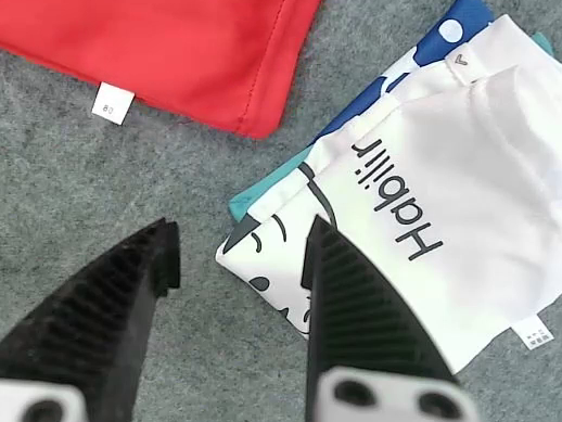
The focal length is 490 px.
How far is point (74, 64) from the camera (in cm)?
21.7
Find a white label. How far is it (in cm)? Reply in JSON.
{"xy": [113, 102], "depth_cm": 22.7}
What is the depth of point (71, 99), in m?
0.238
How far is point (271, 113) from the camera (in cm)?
23.6
